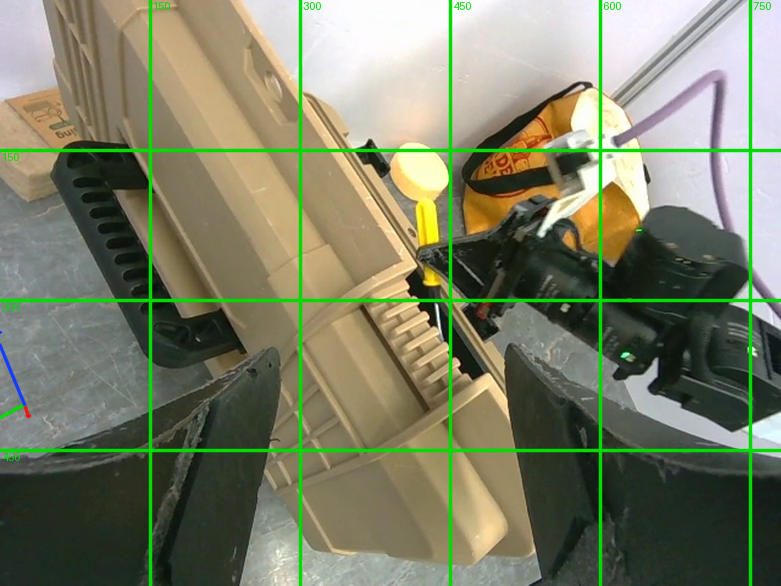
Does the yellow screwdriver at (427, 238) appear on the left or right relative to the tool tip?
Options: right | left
right
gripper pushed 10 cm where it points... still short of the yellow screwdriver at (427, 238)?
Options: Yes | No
Yes
